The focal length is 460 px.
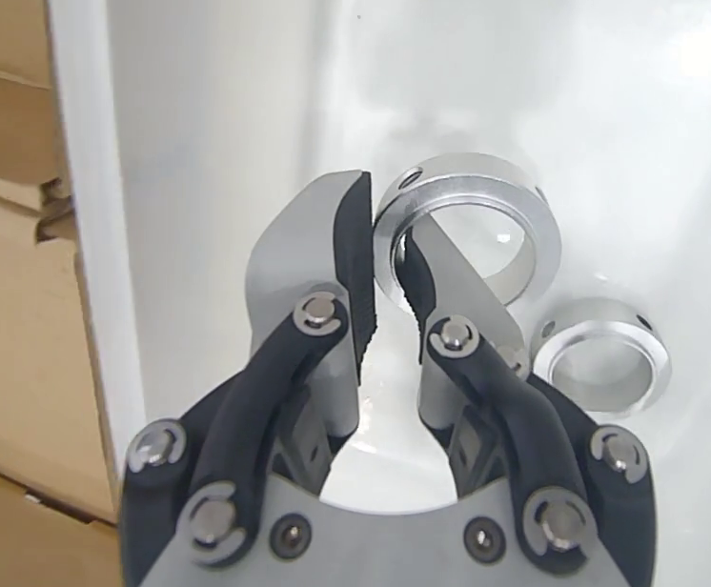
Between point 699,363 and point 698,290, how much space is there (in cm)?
3.3

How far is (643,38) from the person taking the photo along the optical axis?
0.119 meters

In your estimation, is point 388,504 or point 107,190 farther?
point 388,504

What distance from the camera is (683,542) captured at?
0.726 ft

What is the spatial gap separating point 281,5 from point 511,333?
0.126m

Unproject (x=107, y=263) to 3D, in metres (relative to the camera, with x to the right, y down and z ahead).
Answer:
(-0.047, -0.006, 0.089)

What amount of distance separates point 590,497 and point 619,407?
12.5 cm

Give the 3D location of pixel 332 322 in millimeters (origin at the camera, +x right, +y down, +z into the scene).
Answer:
(-4, 6, 92)

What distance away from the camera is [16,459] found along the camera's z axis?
347 millimetres

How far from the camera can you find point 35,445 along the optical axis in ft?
1.080

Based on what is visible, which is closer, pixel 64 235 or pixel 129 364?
pixel 129 364

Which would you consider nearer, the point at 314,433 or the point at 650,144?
the point at 314,433

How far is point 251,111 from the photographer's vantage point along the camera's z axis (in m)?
0.161

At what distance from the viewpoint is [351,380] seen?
0.097m

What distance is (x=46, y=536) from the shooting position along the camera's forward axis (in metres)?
0.345

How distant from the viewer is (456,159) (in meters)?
0.120

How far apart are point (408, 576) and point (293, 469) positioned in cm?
2.9

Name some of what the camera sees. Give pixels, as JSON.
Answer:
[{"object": "silver metal ring", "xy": [494, 201]}, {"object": "smaller silver ring", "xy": [599, 359]}]
